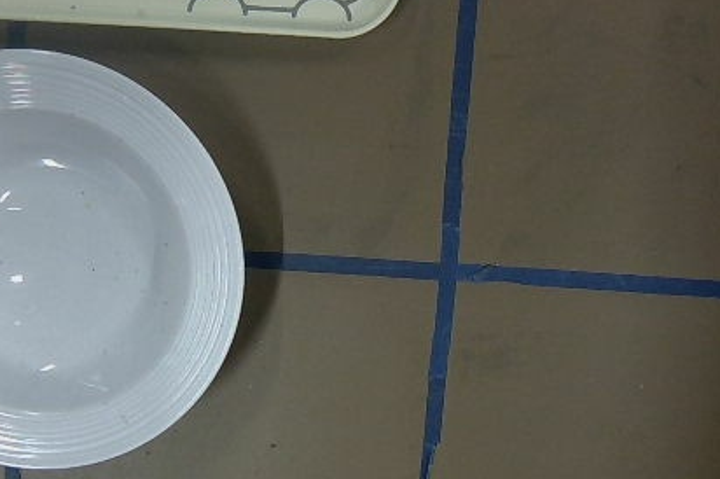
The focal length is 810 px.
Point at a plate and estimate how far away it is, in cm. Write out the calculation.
Location: (32, 249)
Edges: (31, 51), (31, 467)
Apparent size = 467 - 51 = 416 px
Real size ≈ 22.1 cm
Depth = focal length * real size / apparent size = 810 * 22.1 / 416 = 43.0 cm
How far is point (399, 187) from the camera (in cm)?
45.3
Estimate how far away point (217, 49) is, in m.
0.44
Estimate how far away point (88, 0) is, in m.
0.43
